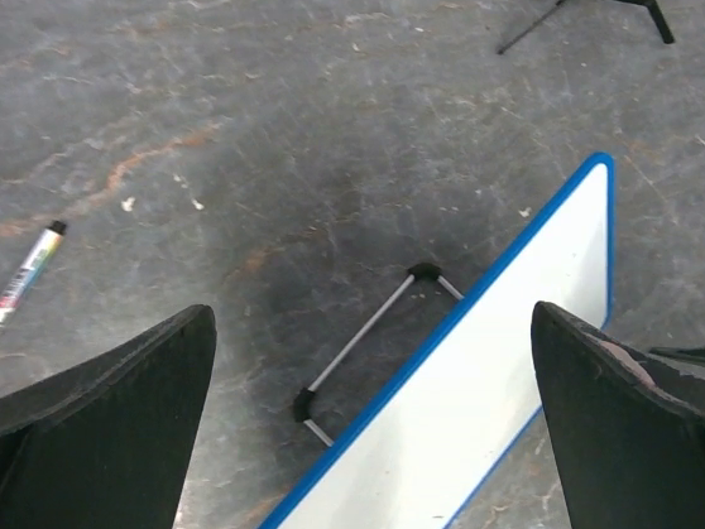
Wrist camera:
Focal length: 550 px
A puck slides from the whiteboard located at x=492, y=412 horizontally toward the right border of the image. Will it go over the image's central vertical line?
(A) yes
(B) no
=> B
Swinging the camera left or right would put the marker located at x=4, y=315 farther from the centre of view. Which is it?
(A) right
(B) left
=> A
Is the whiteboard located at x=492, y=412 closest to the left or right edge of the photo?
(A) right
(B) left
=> A
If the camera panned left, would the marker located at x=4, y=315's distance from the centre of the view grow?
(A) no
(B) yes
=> A
